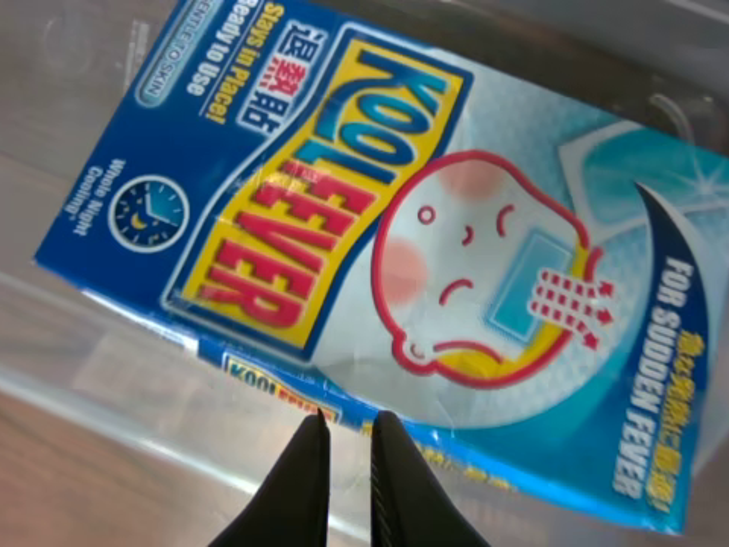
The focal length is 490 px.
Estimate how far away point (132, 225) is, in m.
0.133
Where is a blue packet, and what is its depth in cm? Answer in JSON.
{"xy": [430, 245], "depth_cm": 13.4}
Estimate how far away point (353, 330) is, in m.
0.131
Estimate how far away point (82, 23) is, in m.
0.181
